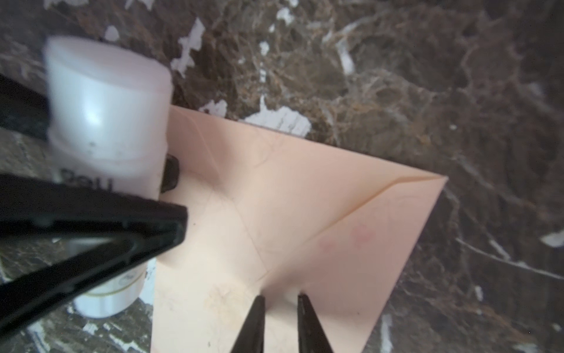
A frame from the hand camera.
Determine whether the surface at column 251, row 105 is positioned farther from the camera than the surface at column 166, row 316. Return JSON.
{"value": false}
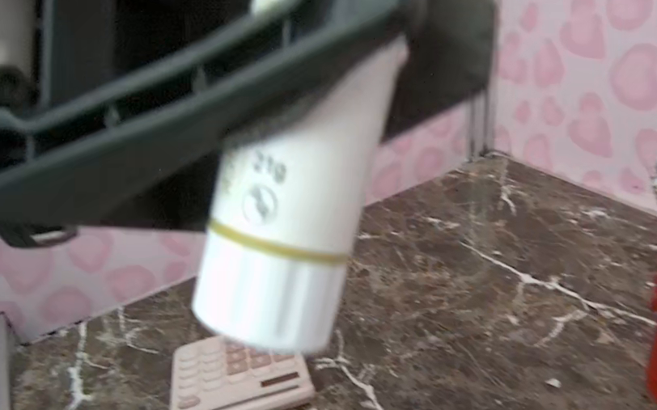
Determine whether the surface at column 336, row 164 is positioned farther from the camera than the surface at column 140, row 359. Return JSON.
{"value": false}
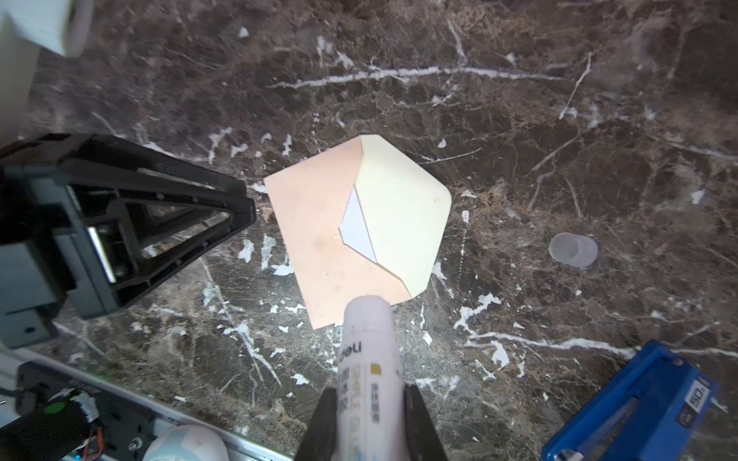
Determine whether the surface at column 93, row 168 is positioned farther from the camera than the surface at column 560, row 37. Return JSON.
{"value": false}
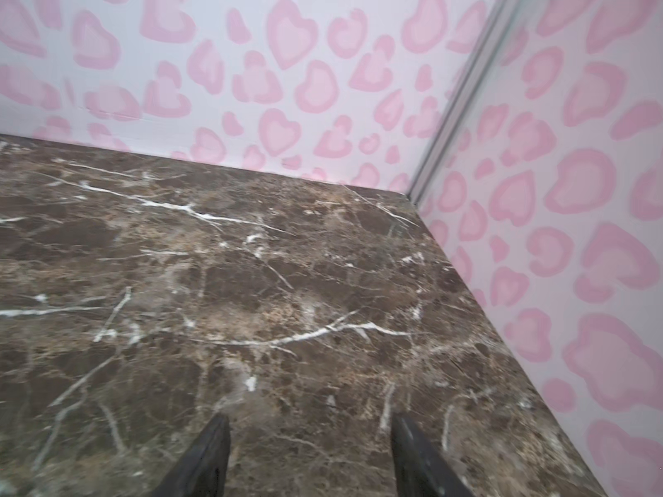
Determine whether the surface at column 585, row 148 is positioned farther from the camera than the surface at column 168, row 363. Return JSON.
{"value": true}
